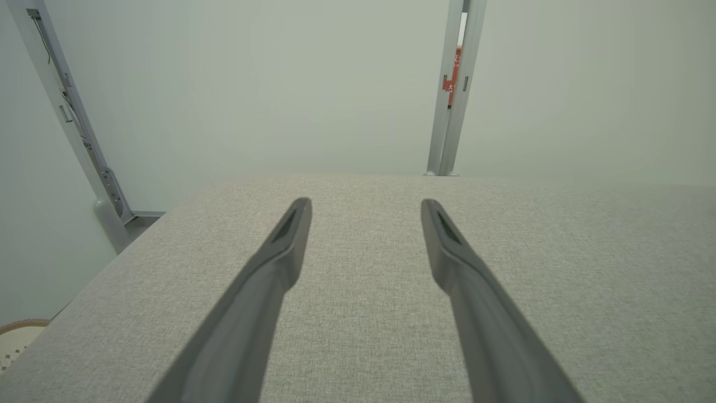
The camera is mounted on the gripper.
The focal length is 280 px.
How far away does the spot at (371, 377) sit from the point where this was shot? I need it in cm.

19

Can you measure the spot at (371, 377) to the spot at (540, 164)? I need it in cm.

81

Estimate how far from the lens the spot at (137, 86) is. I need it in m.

0.70

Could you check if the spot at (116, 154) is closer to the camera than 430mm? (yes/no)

no

